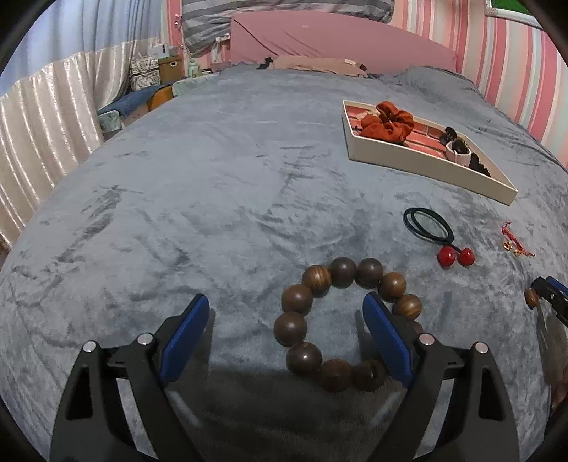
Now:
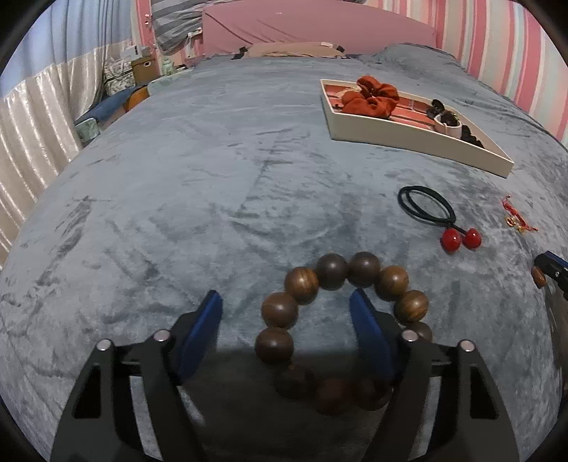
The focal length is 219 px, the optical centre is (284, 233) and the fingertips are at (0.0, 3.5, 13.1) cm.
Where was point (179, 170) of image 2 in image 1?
[210, 173]
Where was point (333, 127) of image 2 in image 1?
[352, 148]
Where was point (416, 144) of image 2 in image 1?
[426, 169]
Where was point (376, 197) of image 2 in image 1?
[385, 215]
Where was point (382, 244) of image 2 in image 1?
[386, 254]
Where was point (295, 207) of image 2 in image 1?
[314, 217]
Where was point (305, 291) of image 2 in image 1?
[320, 285]
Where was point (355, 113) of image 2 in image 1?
[373, 137]
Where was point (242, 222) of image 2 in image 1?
[268, 224]
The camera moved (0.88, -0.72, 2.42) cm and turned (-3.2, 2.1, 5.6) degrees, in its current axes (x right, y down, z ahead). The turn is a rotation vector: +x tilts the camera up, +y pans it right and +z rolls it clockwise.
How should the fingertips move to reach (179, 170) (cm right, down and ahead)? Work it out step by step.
Same point in image 1: (210, 173)
Lens distortion: too large to triangulate
Depth ≈ 20.1 cm
Right of the camera ≈ -10.9 cm
Down from the camera ≈ -6.4 cm
From the fingertips = (right, down, depth) - fingertips = (-10.9, -6.4, 20.1) - (0.0, 3.5, 13.1) = (-10.9, -9.9, 7.0) cm
Would the fingertips close on that exact spot? no
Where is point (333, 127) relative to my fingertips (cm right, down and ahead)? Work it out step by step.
Same point in image 1: (352, 148)
Lens distortion: too large to triangulate
Depth ≈ 22.4 cm
Right of the camera ≈ 5.6 cm
Down from the camera ≈ -12.0 cm
From the fingertips = (right, down, depth) - fingertips = (5.6, -12.0, 22.4) - (0.0, 3.5, 13.1) = (5.6, -15.5, 9.3) cm
Would the fingertips close on that exact spot? no
